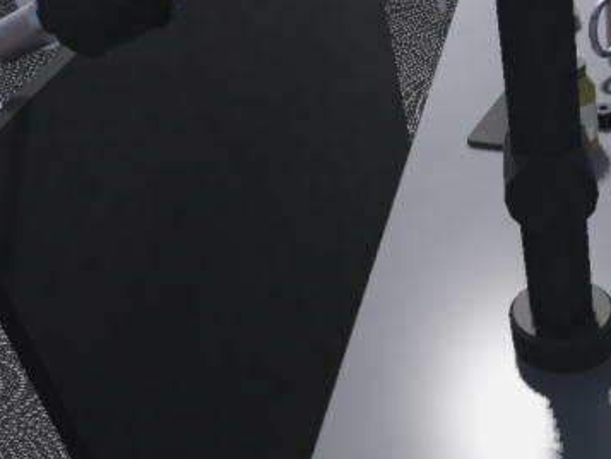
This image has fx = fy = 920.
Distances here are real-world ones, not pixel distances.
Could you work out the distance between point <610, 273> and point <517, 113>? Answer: Just about 25.0 cm.
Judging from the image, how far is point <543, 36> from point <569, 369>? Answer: 27.1 cm or so.
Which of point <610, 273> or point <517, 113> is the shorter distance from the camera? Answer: It looks like point <517, 113> is nearer.
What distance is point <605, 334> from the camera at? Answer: Its depth is about 70.0 cm.
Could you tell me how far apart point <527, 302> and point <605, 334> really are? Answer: About 6.7 cm.
